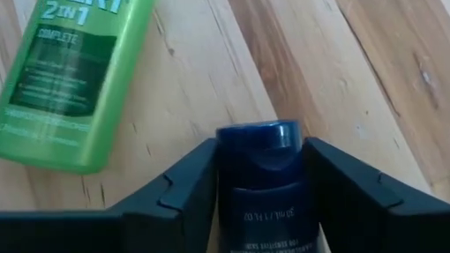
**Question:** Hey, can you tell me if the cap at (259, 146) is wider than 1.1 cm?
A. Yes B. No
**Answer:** A.

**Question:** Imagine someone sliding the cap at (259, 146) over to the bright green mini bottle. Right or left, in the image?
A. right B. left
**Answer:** B.

